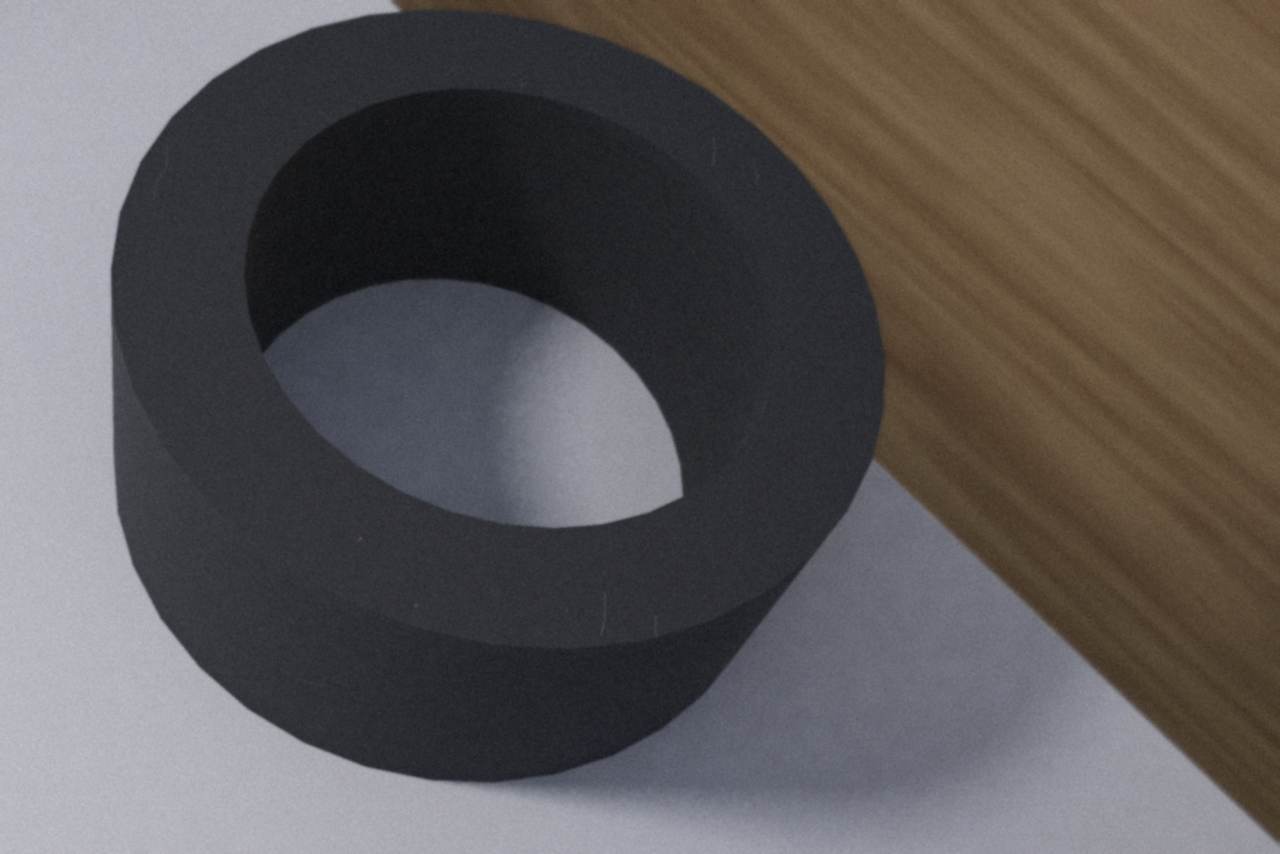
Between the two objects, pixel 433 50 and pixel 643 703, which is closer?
pixel 643 703

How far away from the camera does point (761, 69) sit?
70.1cm

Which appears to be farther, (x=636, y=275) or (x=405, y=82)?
(x=636, y=275)

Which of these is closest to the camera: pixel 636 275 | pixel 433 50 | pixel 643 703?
pixel 643 703

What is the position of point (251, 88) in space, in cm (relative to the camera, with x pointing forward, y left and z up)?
(22.3, 5.6, 4.9)

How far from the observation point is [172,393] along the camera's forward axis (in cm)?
19.3

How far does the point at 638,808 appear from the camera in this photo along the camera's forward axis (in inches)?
9.12

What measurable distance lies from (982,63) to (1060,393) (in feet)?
0.498

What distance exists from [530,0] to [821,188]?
190 millimetres

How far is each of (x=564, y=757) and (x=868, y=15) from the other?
1.591ft

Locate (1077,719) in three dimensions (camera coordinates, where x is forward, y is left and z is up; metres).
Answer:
(0.261, -0.074, -0.050)

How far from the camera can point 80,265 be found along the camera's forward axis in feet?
0.840

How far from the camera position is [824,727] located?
0.248 meters

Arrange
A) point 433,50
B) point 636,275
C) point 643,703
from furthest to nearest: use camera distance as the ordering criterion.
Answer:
point 636,275
point 433,50
point 643,703

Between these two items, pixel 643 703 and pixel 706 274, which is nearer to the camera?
pixel 643 703

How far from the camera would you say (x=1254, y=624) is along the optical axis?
67.0 centimetres

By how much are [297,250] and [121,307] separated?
4.8cm

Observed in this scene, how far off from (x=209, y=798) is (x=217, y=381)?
0.061 meters

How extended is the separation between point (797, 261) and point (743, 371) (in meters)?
0.019

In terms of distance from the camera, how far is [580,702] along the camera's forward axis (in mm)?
206

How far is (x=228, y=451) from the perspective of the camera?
0.191 meters

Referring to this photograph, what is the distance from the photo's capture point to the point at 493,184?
0.835 ft

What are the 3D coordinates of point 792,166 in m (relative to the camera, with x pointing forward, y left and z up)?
(0.245, -0.024, 0.041)
